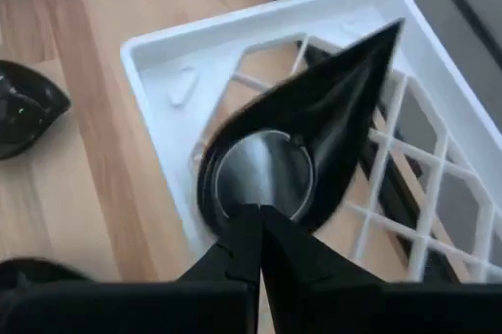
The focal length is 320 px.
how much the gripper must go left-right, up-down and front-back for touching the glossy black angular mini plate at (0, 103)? left by 0.198 m, then up by 0.011 m, then forward by 0.160 m
